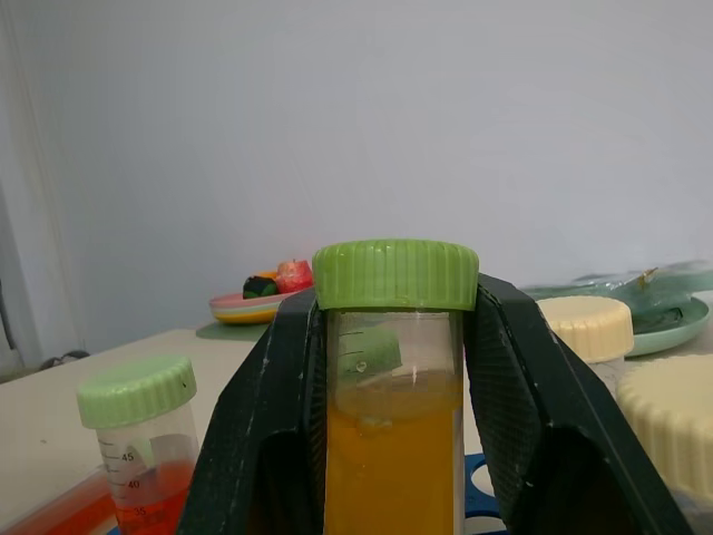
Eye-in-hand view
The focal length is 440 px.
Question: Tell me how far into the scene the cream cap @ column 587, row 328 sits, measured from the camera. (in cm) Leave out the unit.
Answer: 14.2

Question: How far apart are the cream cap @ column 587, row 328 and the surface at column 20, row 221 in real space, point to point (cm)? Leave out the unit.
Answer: 137.0

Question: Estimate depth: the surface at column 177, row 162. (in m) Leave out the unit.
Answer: 0.943

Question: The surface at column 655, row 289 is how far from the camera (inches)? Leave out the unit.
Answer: 15.5

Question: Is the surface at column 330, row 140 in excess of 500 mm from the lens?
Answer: yes

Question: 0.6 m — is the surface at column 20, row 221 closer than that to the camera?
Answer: no

